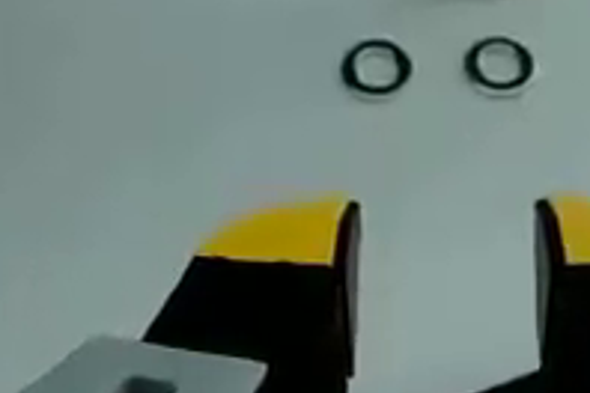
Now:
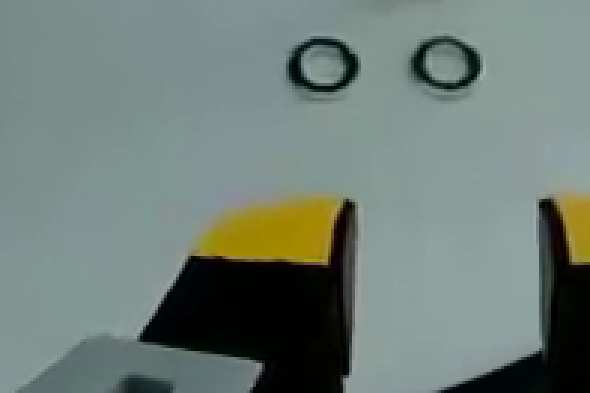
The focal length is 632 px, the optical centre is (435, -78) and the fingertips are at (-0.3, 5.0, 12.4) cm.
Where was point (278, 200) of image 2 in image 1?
[294, 201]
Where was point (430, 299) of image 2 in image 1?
[466, 299]
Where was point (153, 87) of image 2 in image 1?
[204, 92]
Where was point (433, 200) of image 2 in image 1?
[484, 200]
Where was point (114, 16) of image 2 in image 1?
[165, 22]
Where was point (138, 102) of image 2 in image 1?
[189, 107]
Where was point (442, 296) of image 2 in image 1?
[477, 296]
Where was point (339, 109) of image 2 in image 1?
[393, 111]
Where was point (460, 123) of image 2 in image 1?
[514, 123]
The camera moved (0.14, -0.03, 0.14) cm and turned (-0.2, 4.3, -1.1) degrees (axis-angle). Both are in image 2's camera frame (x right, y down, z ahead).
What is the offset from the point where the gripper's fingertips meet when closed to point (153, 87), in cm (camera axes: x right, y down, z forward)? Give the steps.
Match in image 1: (204, 92)
Lens distortion: too large to triangulate
Depth by eye ≈ 28.3 cm
Right of the camera ≈ -14.0 cm
Down from the camera ≈ 8.2 cm
From the fingertips = (right, down, depth) - fingertips = (-14.0, 8.2, 28.3) - (-0.3, 5.0, 12.4) = (-13.7, 3.2, 15.9) cm
Between the fingers? no
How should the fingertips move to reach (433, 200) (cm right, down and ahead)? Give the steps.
Match in image 1: (484, 200)
Lens distortion: too large to triangulate
Depth by eye ≈ 26.3 cm
Right of the camera ≈ -0.1 cm
Down from the camera ≈ 12.4 cm
From the fingertips = (right, down, depth) - fingertips = (-0.1, 12.4, 26.3) - (-0.3, 5.0, 12.4) = (0.2, 7.4, 13.9) cm
Between the fingers? no
